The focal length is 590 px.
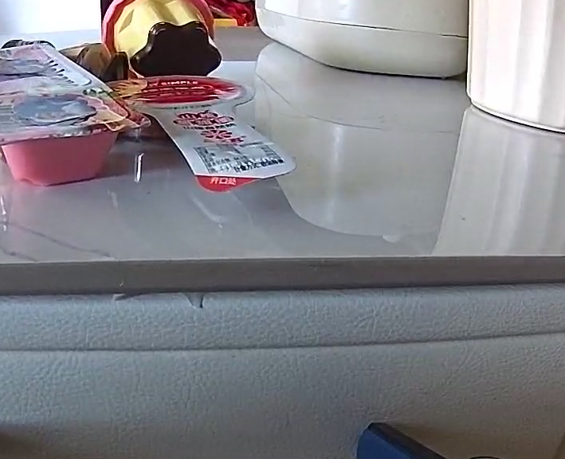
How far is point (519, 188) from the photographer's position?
0.593 ft

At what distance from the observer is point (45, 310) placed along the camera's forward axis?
0.378 ft

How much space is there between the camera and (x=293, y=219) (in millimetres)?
143

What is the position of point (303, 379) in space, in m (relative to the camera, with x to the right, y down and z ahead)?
(0.005, 0.035, 0.136)

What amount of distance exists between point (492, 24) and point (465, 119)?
0.051 m

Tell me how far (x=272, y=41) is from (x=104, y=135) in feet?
1.160

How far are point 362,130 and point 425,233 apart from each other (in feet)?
0.306

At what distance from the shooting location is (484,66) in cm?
27.7

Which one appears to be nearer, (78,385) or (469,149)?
(78,385)

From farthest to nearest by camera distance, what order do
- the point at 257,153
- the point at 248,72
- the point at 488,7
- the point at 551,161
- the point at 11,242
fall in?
the point at 248,72 > the point at 488,7 > the point at 551,161 > the point at 257,153 > the point at 11,242

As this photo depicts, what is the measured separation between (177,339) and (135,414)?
24 millimetres

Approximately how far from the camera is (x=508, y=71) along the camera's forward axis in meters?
0.265

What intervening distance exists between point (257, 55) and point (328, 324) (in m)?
0.312

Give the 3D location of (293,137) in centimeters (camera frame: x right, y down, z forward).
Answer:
(0.4, -3.3, 21.0)

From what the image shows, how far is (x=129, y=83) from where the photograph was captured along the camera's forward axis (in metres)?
0.210

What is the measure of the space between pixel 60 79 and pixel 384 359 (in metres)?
0.130

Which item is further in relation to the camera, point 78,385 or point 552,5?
point 552,5

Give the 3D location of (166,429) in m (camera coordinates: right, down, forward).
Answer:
(-0.027, 0.048, 0.135)

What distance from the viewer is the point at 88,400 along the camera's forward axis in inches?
5.03

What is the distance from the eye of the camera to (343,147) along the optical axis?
202 millimetres

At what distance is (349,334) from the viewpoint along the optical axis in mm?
133

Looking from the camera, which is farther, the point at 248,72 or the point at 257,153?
the point at 248,72

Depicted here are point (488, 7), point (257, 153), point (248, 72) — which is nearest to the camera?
point (257, 153)
